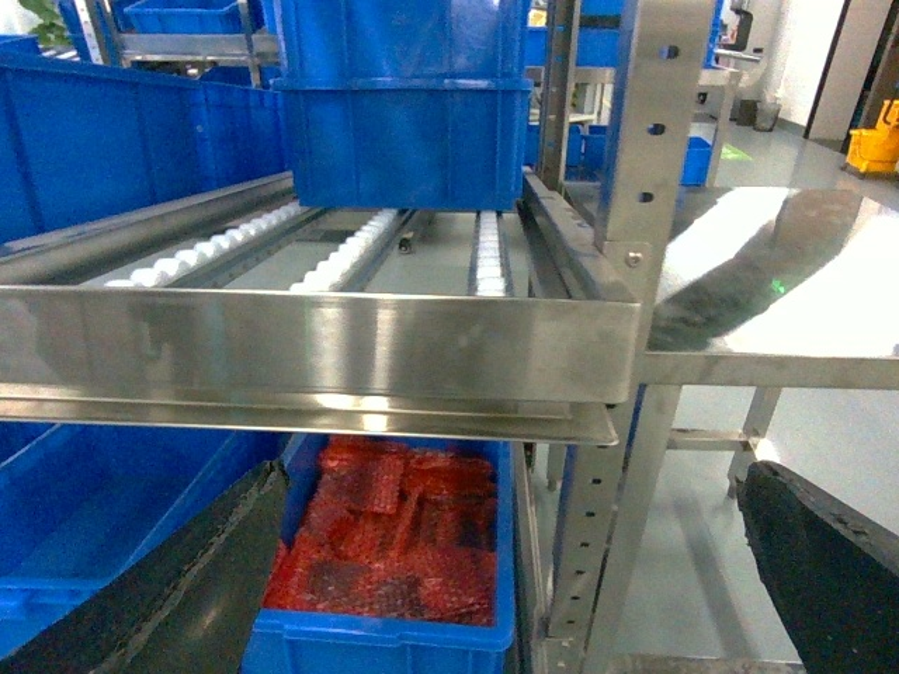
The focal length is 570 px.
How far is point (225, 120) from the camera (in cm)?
86.8
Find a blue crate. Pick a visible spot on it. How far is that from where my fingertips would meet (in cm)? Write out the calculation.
Where the fingertips would meet: at (506, 476), depth ≈ 10.1 cm
Blue crate: at (344, 41), depth ≈ 72.7 cm
Forward = object depth - fingertip depth = 72.7 - 10.1 = 62.6 cm
Right of the fingertips ≈ -15.3 cm
Down from the fingertips ≈ -42.2 cm
Total distance = √(forward² + right² + down²) = √(62.6² + (-15.3)² + (-42.2)²) = 77.0 cm
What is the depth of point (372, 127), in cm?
76.1
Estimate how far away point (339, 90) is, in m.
0.739
